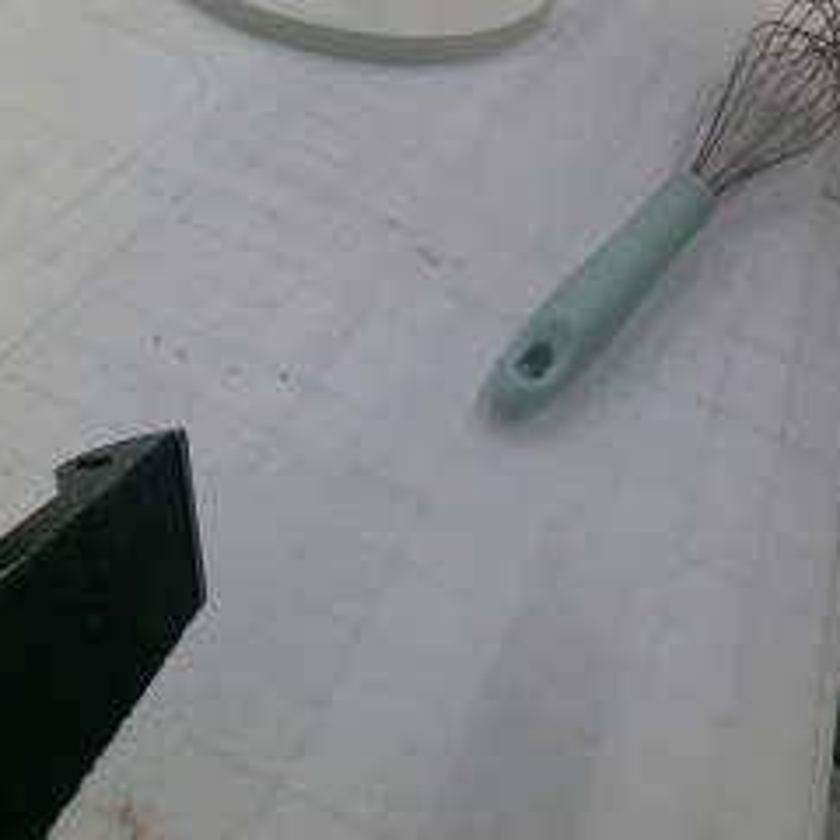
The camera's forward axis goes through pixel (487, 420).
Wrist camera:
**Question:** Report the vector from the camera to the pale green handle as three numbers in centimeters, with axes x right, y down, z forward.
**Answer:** (2.6, -2.9, 23.5)

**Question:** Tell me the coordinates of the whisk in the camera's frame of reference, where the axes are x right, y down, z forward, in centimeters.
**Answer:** (17.2, -18.9, 41.7)

